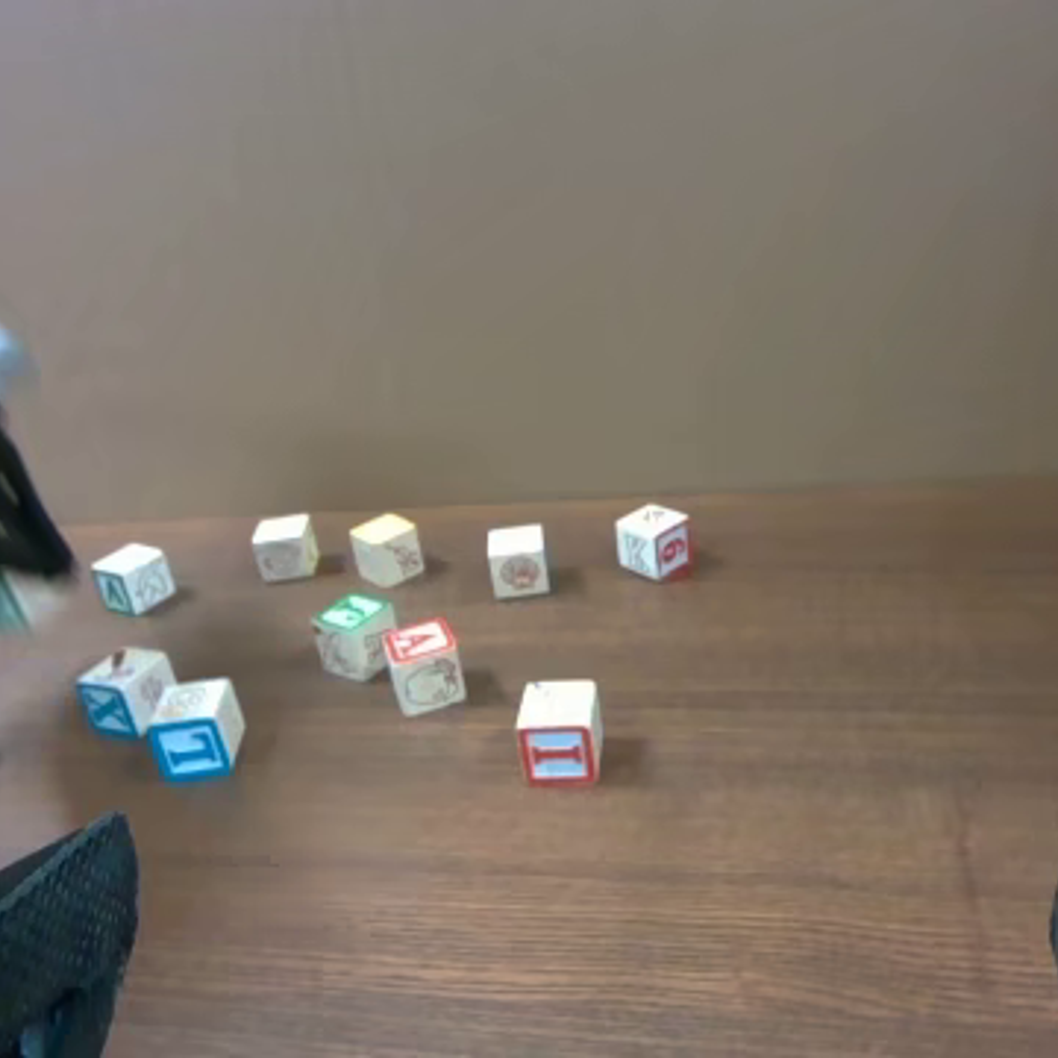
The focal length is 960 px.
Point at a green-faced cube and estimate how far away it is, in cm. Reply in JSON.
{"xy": [354, 621], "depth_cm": 46.1}
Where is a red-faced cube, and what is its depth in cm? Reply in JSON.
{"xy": [653, 530], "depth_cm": 51.9}
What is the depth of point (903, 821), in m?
0.347
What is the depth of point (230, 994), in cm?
30.8
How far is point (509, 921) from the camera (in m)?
0.324
